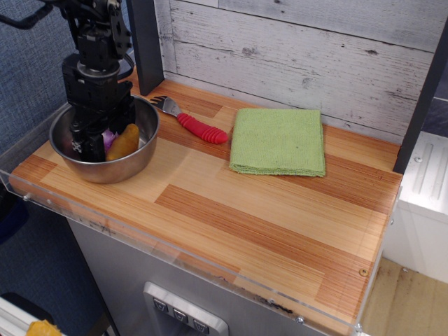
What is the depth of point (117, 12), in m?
0.38
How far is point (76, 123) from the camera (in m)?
0.41
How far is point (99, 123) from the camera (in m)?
0.45
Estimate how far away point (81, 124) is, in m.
0.41
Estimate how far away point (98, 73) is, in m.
0.40
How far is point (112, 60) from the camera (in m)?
0.41
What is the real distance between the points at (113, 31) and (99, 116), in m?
0.09
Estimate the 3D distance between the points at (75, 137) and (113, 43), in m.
0.10
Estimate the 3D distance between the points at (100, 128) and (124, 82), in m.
0.07
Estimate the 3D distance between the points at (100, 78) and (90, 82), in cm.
1.7
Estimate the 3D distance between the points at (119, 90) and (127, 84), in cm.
1.6
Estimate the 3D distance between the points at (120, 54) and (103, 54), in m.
0.02
